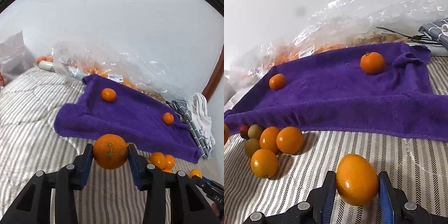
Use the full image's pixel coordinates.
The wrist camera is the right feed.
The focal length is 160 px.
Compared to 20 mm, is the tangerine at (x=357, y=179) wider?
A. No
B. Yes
B.
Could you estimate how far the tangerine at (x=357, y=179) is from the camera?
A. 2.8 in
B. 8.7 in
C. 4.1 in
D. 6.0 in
C.
